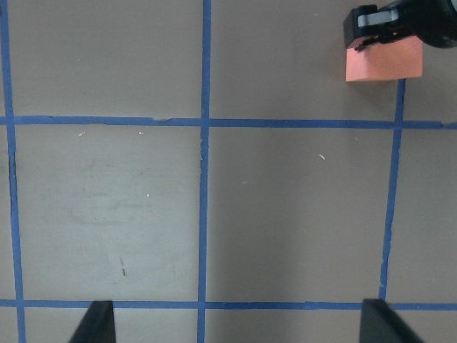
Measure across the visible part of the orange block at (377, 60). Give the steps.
True size ≈ 8.0 cm
Edges: (347, 64), (422, 55)
Size in the image = √((422 − 347)² + (64 − 55)²) = 76 px
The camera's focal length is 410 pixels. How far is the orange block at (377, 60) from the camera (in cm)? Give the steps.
Distance from the camera = focal length × true size / size in the image = 410 × 8.0 / 76 = 43.2 cm
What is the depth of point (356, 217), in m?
0.527
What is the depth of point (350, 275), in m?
0.539
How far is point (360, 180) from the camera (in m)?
0.519
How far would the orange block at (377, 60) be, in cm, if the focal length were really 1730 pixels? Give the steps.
Distance from the camera = focal length × true size / size in the image = 1730 × 8.0 / 76 = 182.1 cm
